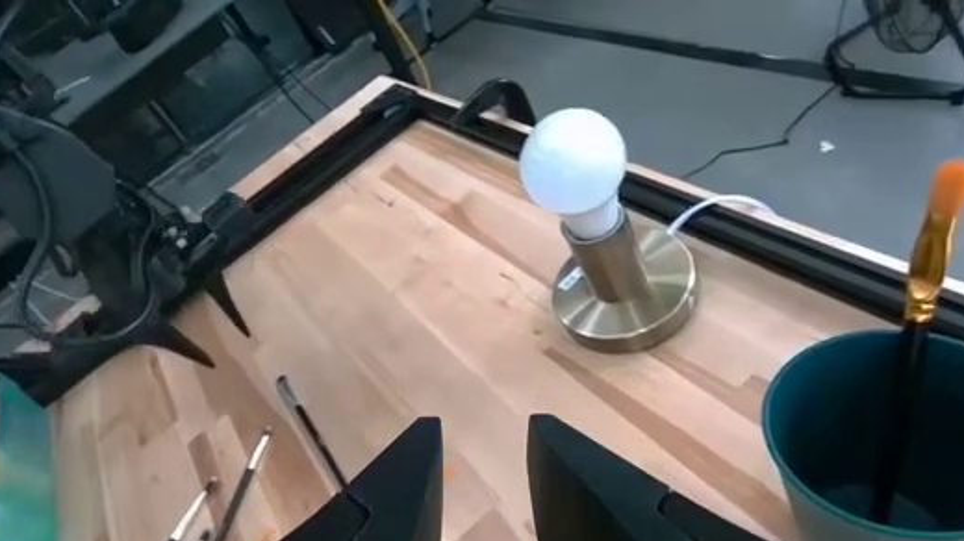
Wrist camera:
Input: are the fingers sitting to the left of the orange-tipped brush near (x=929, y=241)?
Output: yes
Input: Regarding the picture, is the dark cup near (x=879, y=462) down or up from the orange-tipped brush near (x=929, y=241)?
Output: down
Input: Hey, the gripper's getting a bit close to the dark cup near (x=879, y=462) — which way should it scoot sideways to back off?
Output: left
